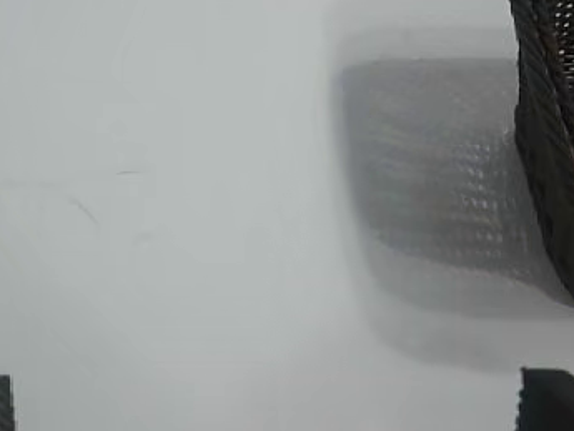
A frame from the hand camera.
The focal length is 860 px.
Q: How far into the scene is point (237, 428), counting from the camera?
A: 36.7 cm.
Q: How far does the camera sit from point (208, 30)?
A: 52.7 cm.
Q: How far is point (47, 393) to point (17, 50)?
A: 22.7 cm.
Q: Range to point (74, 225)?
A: 43.0 cm.
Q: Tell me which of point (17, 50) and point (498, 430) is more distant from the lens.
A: Point (17, 50).
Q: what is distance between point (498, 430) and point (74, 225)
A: 22.4 cm.
